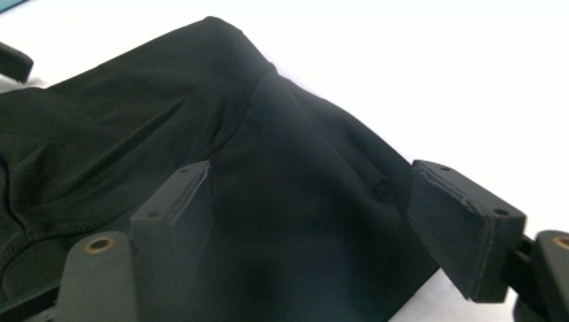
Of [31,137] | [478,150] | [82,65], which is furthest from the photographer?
[82,65]

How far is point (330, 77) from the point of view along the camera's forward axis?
0.210 m

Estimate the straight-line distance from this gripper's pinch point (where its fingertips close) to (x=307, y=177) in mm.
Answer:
39

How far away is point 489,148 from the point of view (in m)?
0.160

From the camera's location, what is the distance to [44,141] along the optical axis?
0.192 m

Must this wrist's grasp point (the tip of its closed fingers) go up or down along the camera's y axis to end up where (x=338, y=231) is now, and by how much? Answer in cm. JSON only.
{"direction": "down", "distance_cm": 2.5}

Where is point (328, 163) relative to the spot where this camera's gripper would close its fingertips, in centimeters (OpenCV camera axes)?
(1.4, -0.5, 4.0)

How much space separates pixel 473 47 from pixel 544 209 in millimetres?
129

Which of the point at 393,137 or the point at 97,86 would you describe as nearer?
the point at 393,137

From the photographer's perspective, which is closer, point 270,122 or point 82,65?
point 270,122

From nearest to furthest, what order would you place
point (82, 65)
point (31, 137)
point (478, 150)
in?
point (478, 150)
point (31, 137)
point (82, 65)

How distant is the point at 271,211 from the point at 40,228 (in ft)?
0.396

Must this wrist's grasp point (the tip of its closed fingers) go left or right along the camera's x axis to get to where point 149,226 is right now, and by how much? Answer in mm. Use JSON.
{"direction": "left", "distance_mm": 37}

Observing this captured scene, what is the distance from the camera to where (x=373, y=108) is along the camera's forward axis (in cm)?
18.8

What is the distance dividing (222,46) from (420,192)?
0.191 metres

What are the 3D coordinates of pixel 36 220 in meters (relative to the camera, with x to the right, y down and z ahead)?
(-0.132, 0.032, 0.155)

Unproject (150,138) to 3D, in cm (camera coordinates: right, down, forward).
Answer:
(-8.4, -1.4, 18.3)

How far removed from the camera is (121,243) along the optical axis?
0.062 m

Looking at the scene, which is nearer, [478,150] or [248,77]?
[478,150]

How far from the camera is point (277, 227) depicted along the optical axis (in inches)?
5.26

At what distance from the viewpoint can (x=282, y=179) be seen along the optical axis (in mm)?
156

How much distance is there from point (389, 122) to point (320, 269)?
0.345ft

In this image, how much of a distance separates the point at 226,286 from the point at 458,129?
0.152 metres

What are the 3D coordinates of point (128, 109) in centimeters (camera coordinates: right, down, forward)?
(-10.9, -3.6, 20.4)

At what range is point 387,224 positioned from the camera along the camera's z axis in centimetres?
12.4

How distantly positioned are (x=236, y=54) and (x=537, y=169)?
7.82 inches

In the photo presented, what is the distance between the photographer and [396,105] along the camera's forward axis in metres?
0.186
